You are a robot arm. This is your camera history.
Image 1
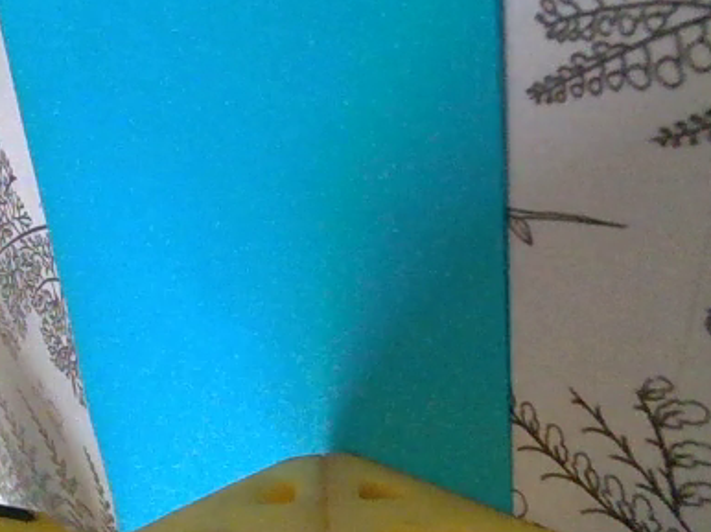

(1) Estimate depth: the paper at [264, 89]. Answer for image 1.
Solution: About 3.0 in.
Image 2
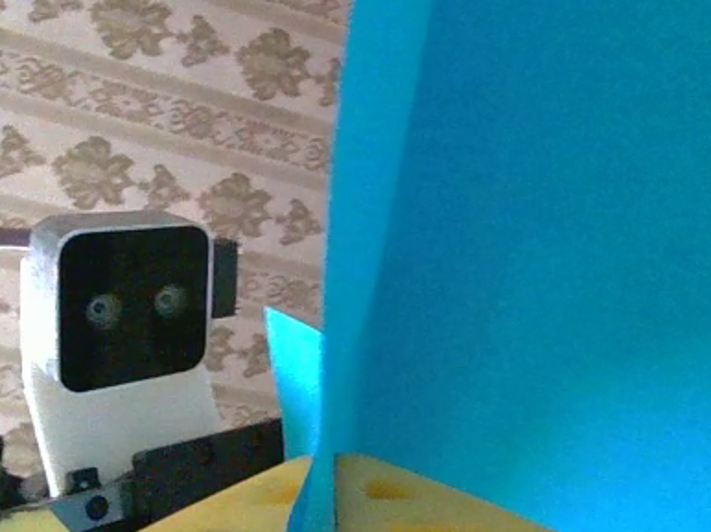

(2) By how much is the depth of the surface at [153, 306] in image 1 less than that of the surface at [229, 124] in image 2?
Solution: 21.7 in.
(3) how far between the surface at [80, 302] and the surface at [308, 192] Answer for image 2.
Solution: About 21.0 in.
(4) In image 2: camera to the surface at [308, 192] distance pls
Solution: About 27.7 in.
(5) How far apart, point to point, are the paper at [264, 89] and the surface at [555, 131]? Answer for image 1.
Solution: About 1.4 in.
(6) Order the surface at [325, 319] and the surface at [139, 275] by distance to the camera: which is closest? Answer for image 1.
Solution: The surface at [325, 319].
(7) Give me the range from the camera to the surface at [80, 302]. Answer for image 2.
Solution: About 7.0 in.
